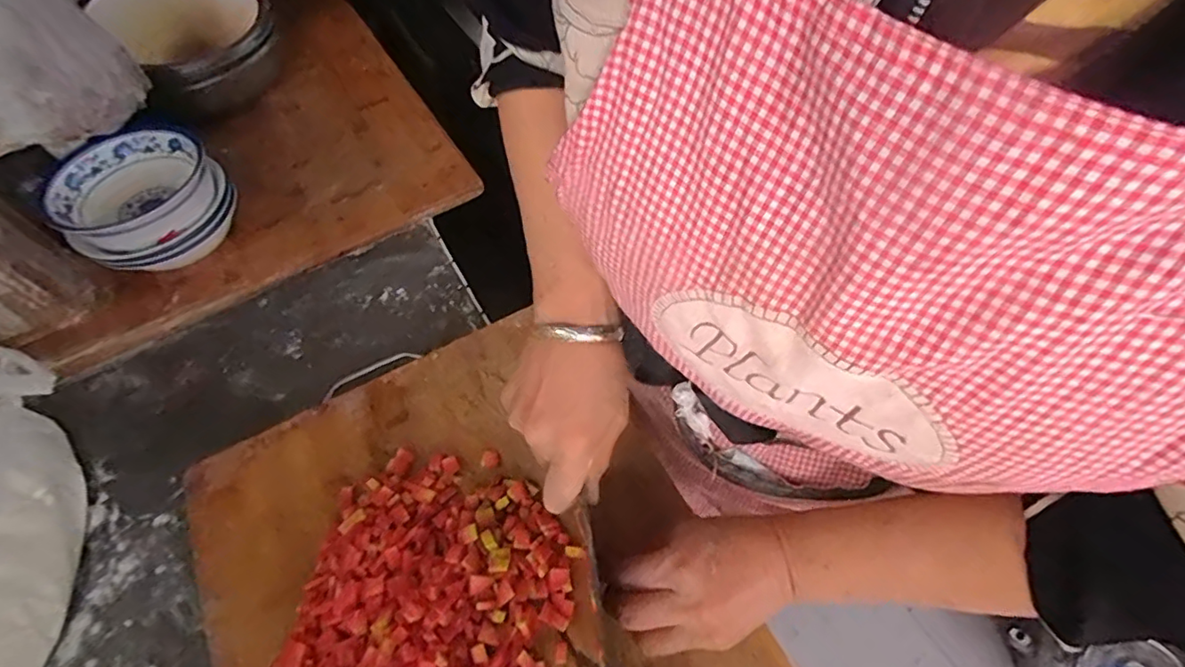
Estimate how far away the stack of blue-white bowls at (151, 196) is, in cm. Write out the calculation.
Edge pixels: (41, 196), (237, 194)
Physical span: about 20.3 cm
Span in pixels = sqrt((237 - 41)^2 + (196 - 194)^2) = 196 px
Focal length: about 550 px
Distance from the camera = focal length * physical span / span in pixels = 550 * 20.3 / 196 = 57.0 cm
